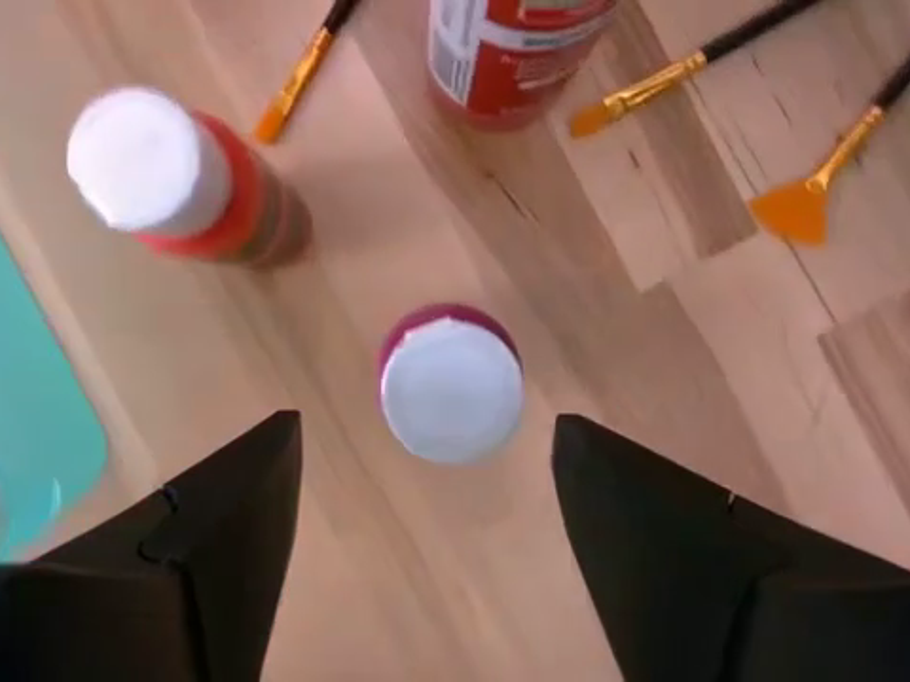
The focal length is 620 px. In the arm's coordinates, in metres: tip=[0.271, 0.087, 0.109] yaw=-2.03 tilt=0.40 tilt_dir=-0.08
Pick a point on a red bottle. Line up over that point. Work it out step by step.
Red bottle: at (177, 175)
Where the gripper would land: (436, 448)
Gap right in the picture ≈ -0.048 m
Gap up in the picture ≈ 0.052 m
Picture right, in the arm's axes = (cos(yaw), sin(yaw)) = (cos(-2.03), sin(-2.03)) = (-0.443, -0.896)
Picture up, in the arm's axes = (-sin(yaw), cos(yaw)) = (0.896, -0.443)
Move = gap right × picture right + gap up × picture up = -0.048 × (-0.443, -0.896) + 0.052 × (0.896, -0.443) = (0.068, 0.020) m
Target = tip + move = (0.271, 0.087) + (0.068, 0.020) = (0.339, 0.107) m
Distance to move = √(0.068² + 0.020²) = 0.071 m
Lined up to begin with (within 0.02 m)? 0.071 ≥ 0.02, so no
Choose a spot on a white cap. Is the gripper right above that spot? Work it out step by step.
White cap: at (452, 385)
Where the gripper would land: (436, 448)
Gap right in the picture ≈ 0.003 m
Gap up in the picture ≈ 0.012 m
Picture right, in the arm's axes = (cos(yaw), sin(yaw)) = (cos(-2.03), sin(-2.03)) = (-0.443, -0.896)
Picture up, in the arm's axes = (-sin(yaw), cos(yaw)) = (0.896, -0.443)
Move = gap right × picture right + gap up × picture up = 0.003 × (-0.443, -0.896) + 0.012 × (0.896, -0.443) = (0.009, -0.008) m
Target = tip + move = (0.271, 0.087) + (0.009, -0.008) = (0.280, 0.079) m
Distance to move = √(0.009² + (-0.008)²) = 0.012 m
Lined up (within 0.02 m)? 0.012 < 0.02, so yes
